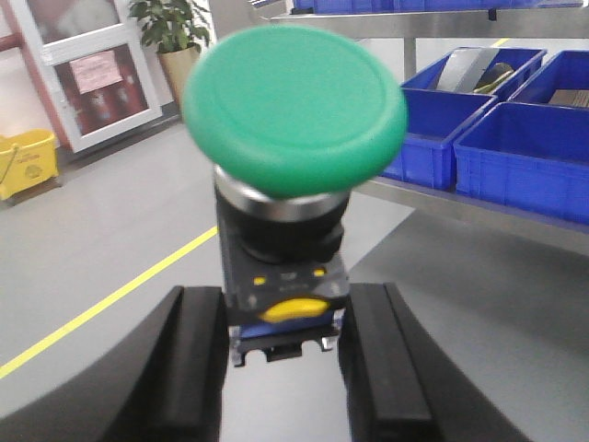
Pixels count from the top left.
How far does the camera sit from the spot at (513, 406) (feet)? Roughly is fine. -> ~4 feet
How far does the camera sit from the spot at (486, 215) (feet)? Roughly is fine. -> ~4 feet
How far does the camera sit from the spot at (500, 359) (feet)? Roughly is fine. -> ~4 feet
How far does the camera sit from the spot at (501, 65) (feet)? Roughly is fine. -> ~6 feet
